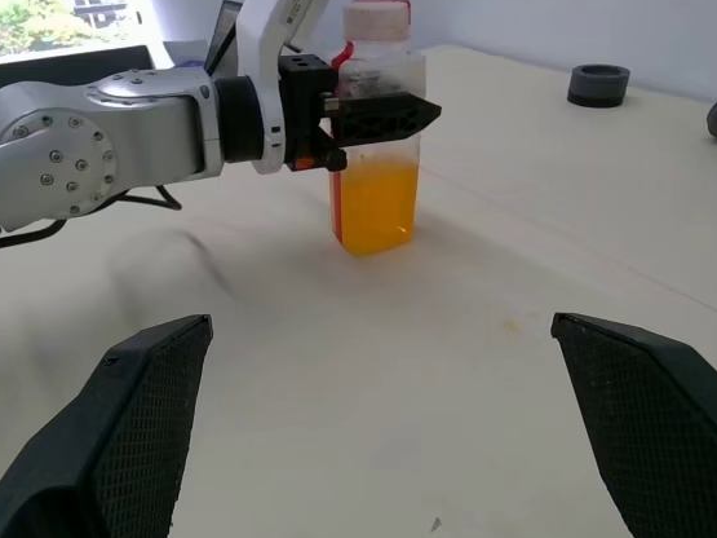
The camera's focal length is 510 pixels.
* **closest to lens, the surface at column 702, row 123 or the surface at column 257, row 79:** The surface at column 257, row 79
* **3D distance between the surface at column 297, row 86 and the surface at column 257, row 79:** 0.02 m
* **the surface at column 297, row 86 camera distance:** 0.28 m
* **line length the surface at column 702, row 123 to the surface at column 433, row 224:** 0.37 m
* **depth of the surface at column 315, row 100:** 0.29 m
* **direct distance the surface at column 315, row 100–the surface at column 583, row 307:** 0.20 m
* **closest between the surface at column 696, row 428 and the surface at column 433, row 224:** The surface at column 696, row 428
* **estimated depth of the surface at column 583, row 307:** 0.32 m
